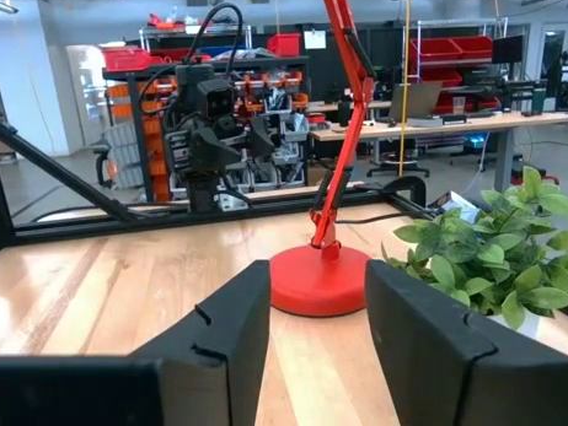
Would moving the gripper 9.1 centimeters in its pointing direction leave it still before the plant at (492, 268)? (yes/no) yes
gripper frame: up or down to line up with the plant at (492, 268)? down
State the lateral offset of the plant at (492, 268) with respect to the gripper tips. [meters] 0.141 meters to the right
